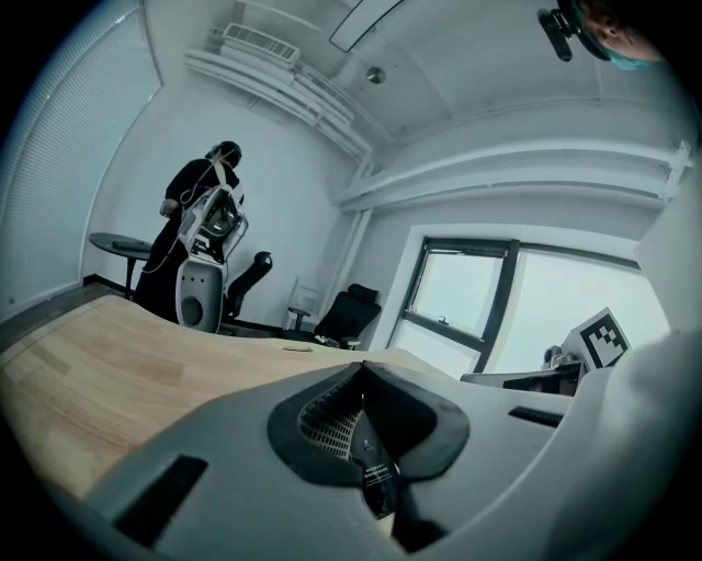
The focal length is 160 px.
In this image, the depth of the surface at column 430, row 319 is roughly 152 cm.
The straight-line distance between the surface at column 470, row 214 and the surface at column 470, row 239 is 30 cm.
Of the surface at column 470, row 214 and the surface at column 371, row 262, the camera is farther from the surface at column 371, row 262.
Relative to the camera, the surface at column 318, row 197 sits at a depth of 214 cm.
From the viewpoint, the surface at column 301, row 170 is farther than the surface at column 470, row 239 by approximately 53 cm.
